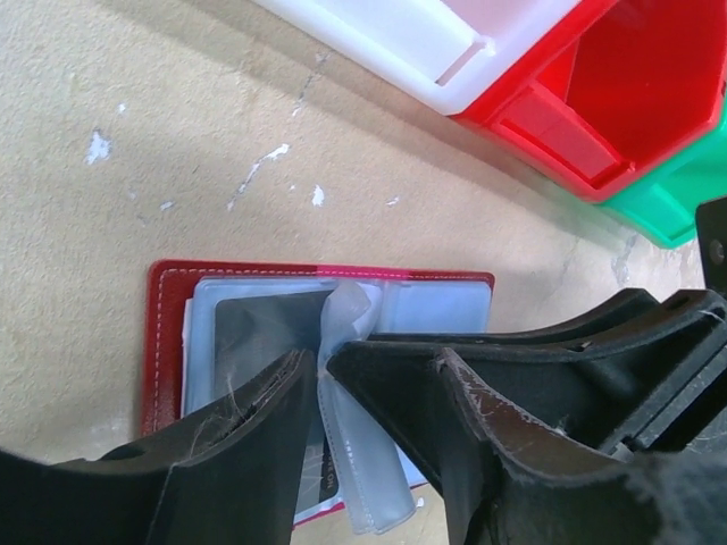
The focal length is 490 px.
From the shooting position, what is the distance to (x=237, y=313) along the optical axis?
162 mm

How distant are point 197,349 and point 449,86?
11.9cm

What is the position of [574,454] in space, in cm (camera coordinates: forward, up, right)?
(6.7, -2.6, 3.0)

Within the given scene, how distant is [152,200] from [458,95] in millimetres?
105

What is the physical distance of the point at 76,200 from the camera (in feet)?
0.441

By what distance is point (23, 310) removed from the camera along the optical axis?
0.131 meters

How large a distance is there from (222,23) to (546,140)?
132 millimetres

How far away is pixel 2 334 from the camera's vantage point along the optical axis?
12.9 centimetres

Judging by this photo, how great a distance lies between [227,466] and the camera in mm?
72

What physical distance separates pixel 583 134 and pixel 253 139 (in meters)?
0.139

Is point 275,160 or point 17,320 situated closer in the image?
point 17,320

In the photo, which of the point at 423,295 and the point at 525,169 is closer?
the point at 423,295

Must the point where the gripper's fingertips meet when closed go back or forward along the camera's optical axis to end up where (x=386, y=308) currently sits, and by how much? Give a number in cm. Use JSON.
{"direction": "forward", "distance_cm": 5.3}

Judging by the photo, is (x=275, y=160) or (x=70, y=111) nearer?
(x=70, y=111)

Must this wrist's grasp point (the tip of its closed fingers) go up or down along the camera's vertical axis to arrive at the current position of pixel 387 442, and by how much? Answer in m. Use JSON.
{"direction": "down", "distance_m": 0.036}

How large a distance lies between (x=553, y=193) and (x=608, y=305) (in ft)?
0.351

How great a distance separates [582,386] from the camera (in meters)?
0.144

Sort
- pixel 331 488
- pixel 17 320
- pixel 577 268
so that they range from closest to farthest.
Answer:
pixel 17 320
pixel 331 488
pixel 577 268

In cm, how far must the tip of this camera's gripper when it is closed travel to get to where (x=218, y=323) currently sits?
5.1

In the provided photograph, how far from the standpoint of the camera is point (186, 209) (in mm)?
153

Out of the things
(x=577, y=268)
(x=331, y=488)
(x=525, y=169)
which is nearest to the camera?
(x=331, y=488)

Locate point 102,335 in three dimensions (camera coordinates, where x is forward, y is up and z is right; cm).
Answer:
(14.3, -1.8, -7.4)

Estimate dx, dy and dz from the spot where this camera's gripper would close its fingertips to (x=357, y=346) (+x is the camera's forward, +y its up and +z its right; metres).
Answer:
(0.013, 0.002, -0.004)

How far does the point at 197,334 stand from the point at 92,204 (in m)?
0.047

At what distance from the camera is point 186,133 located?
14.9 centimetres

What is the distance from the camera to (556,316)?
302 mm

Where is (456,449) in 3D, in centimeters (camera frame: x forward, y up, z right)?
(9.5, -3.5, 1.8)
